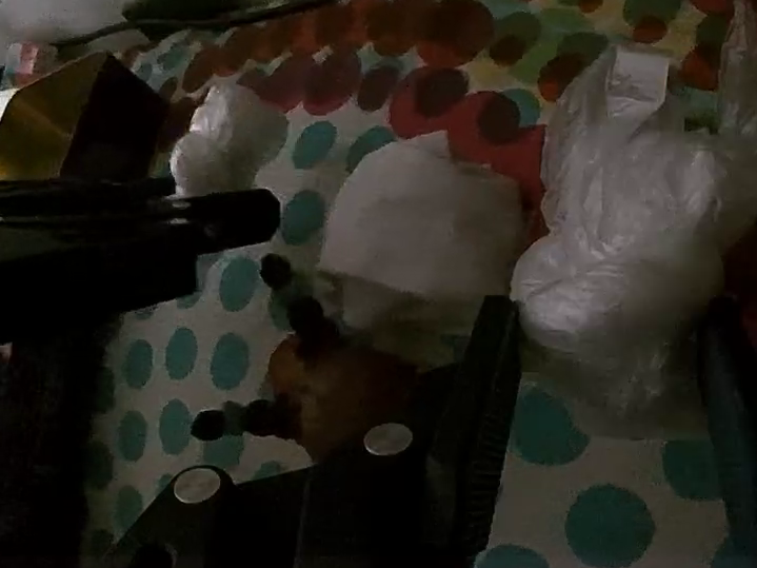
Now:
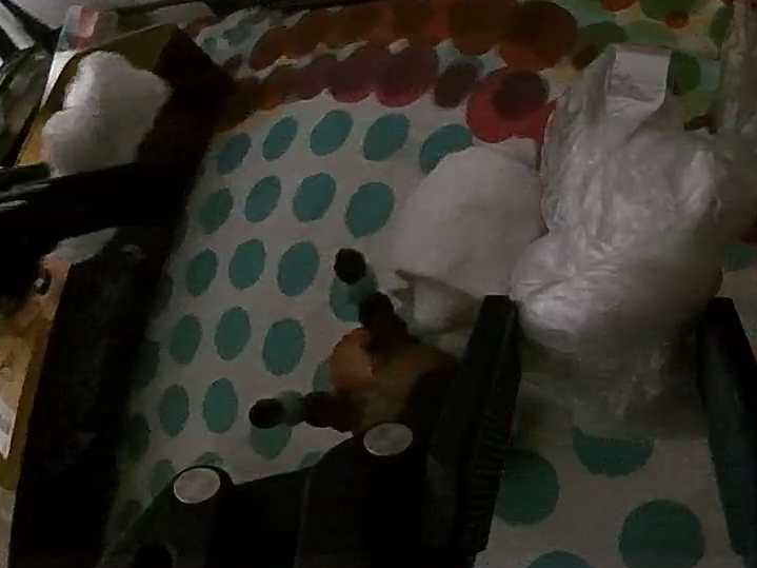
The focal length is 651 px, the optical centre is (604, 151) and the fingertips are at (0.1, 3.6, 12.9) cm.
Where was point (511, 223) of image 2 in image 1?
[429, 217]
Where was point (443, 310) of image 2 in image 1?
[371, 310]
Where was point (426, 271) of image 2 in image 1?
[350, 271]
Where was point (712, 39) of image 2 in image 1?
[626, 20]
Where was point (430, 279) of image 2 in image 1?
[355, 280]
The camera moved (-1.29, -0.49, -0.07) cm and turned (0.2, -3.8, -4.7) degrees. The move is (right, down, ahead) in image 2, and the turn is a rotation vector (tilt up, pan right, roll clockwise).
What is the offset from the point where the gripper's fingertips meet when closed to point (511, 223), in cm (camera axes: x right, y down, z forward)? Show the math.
In image 1: (429, 217)
Lens distortion: too large to triangulate
Estimated depth: about 17.4 cm
Right of the camera = (x - centre x) * depth / focal length = (511 - 604) * 17.4 / 651 = -2.5 cm
Down from the camera = (y - centre y) * depth / focal length = (223 - 151) * 17.4 / 651 = 1.9 cm
From the fingertips = (right, down, depth) - fingertips = (-2.5, 1.9, 17.4) - (0.1, 3.6, 12.9) = (-2.6, -1.7, 4.5) cm
Between the fingers? no
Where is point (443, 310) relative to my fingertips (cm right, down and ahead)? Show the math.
In image 1: (371, 310)
Lens distortion: too large to triangulate
Estimated depth: about 17.7 cm
Right of the camera: about -4.6 cm
Down from the camera: about 4.5 cm
From the fingertips = (right, down, depth) - fingertips = (-4.6, 4.5, 17.7) - (0.1, 3.6, 12.9) = (-4.7, 0.9, 4.8) cm
Between the fingers? no
